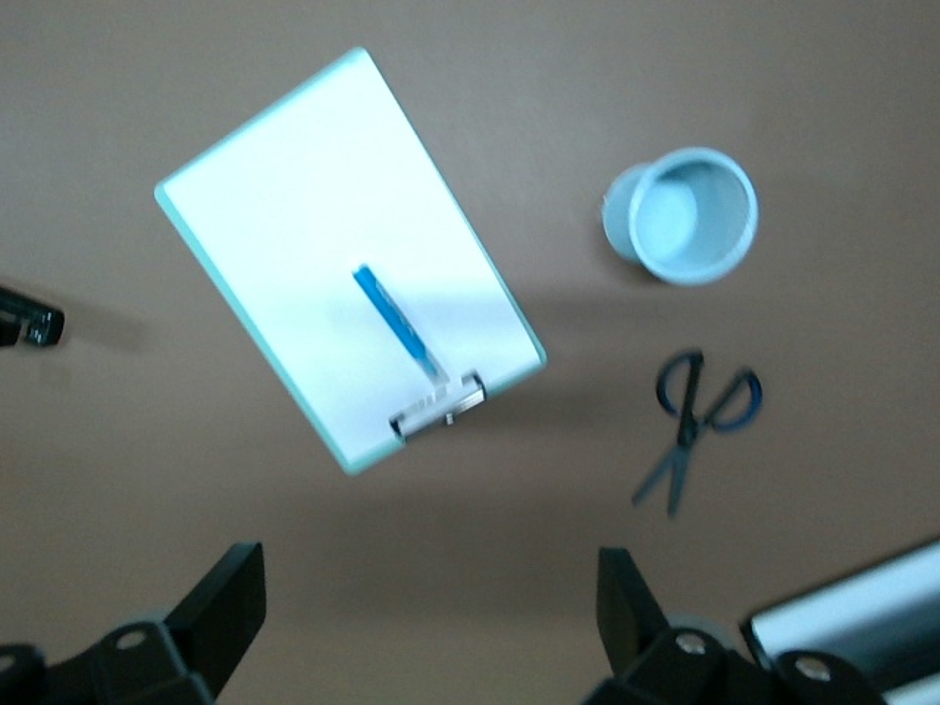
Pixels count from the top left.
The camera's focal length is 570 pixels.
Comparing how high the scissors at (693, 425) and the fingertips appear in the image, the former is higher.
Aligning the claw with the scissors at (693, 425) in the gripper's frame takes 22.0 cm to the right and 4.8 cm down.
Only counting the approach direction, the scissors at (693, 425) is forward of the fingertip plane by 36.1 cm.
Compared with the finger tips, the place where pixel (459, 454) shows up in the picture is higher.
